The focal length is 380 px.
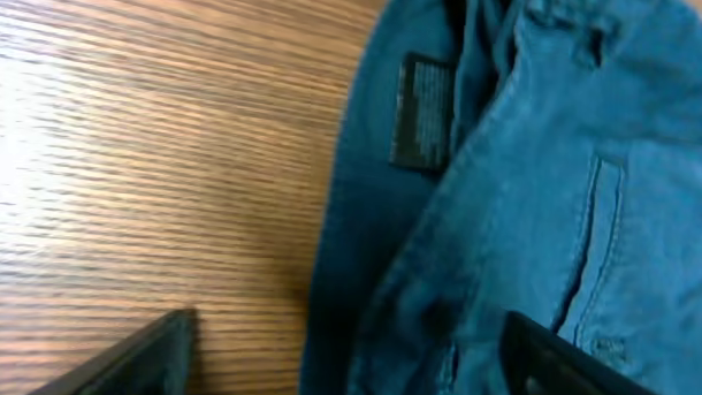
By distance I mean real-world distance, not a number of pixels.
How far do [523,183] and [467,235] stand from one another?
3.0cm

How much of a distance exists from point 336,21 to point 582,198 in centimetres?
11.3

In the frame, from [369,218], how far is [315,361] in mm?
47

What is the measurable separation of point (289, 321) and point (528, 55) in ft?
0.39

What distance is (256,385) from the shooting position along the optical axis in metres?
0.11

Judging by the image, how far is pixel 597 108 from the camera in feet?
0.48

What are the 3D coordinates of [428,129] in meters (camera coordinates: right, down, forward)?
(0.025, -0.022, 0.122)

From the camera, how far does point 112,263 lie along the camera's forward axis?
0.305 ft

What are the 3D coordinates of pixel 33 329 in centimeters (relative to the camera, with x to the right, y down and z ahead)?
(-7.5, 3.1, 8.7)

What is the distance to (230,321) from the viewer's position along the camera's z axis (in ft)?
0.34

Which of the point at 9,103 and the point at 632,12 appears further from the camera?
the point at 632,12

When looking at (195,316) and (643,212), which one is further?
(643,212)

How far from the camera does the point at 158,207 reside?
0.10m

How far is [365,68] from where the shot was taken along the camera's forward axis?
0.12m

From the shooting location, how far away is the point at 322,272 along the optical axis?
0.12 metres

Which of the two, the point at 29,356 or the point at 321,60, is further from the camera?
the point at 321,60

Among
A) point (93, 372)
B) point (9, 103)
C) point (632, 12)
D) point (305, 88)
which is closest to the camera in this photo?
point (93, 372)

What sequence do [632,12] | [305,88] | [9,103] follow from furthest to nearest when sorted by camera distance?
[632,12]
[305,88]
[9,103]

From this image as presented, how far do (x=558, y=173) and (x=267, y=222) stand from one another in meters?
0.11

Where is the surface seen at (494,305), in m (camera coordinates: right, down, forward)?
(0.048, 0.037, 0.126)

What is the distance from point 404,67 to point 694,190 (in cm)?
15.1

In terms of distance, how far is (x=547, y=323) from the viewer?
138 millimetres

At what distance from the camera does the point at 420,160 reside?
12.1cm
